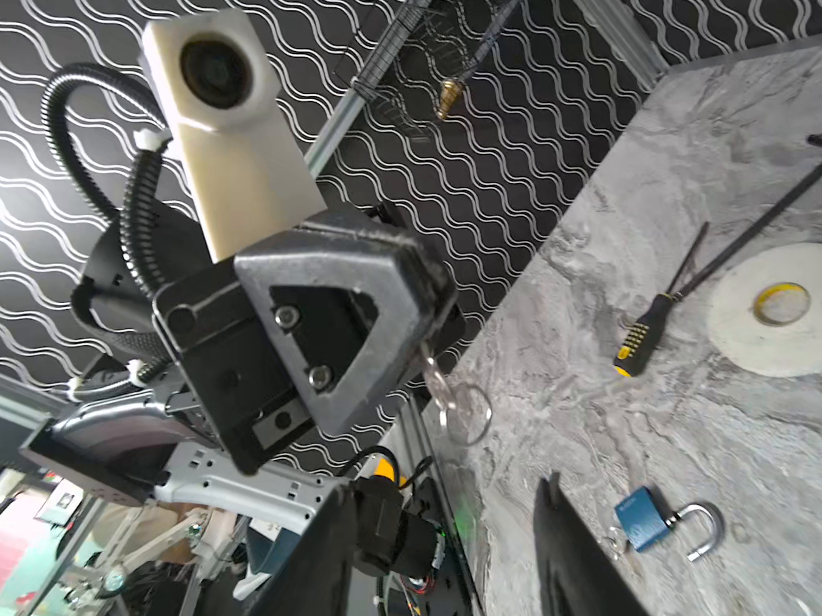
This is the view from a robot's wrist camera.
The gripper should steer clear of the padlock @ (644, 523). Does that mean moving down or up in the image? -> up
In the camera image, which side of the gripper is the padlock @ (644, 523) on: left or right? -> right
Identify the direction, left or right, in which the black-and-yellow screwdriver @ (637, 348) must move to be horizontally centred in the picture. -> left
